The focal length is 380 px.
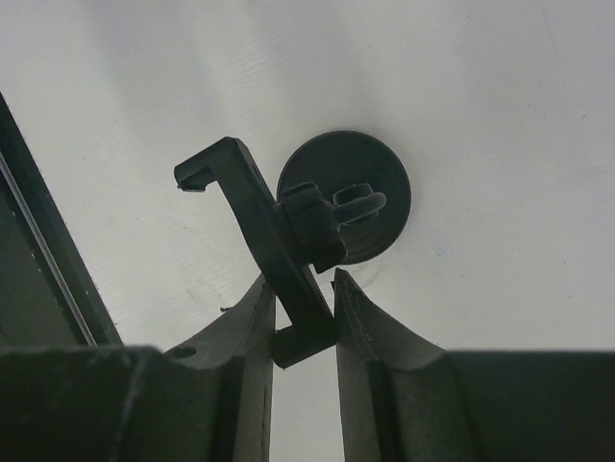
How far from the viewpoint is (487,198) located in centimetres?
32.2

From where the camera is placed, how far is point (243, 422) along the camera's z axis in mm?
71

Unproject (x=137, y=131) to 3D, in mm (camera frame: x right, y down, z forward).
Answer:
(-148, -90, 322)

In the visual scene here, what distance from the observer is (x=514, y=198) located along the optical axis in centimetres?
32.1

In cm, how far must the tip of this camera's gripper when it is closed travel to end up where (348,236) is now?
17.5

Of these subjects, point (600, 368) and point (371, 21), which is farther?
point (371, 21)

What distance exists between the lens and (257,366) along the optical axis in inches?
3.44

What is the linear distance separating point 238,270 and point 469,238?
0.206 meters

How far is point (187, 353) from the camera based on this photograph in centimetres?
7.5

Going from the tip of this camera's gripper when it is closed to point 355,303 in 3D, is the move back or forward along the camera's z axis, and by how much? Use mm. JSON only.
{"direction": "back", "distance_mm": 42}

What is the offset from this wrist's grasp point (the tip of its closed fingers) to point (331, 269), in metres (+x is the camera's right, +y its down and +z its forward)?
(0.021, 0.012, 0.180)

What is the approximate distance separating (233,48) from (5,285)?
0.296 m

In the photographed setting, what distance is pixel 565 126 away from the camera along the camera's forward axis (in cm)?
31.2

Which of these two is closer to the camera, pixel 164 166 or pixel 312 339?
pixel 312 339

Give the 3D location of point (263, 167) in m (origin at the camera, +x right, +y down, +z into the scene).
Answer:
(-0.039, -0.059, 0.323)

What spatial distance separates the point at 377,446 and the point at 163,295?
313 mm

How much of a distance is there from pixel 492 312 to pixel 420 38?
0.798ft

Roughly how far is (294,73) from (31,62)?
0.740 feet

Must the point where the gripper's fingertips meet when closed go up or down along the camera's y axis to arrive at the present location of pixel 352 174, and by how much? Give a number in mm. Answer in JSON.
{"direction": "up", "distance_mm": 68}

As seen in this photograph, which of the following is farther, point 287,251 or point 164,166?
point 164,166

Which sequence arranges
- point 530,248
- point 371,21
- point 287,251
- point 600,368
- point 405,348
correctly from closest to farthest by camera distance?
point 600,368
point 405,348
point 287,251
point 371,21
point 530,248

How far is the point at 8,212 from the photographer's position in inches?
13.05

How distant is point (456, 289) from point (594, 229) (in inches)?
5.05

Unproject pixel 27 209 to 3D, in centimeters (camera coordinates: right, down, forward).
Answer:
(-25.3, -2.4, 33.4)

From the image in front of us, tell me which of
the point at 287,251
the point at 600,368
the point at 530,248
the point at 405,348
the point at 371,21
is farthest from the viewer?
the point at 530,248

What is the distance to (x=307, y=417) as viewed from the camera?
13.90 inches

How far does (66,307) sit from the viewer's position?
1.133 ft
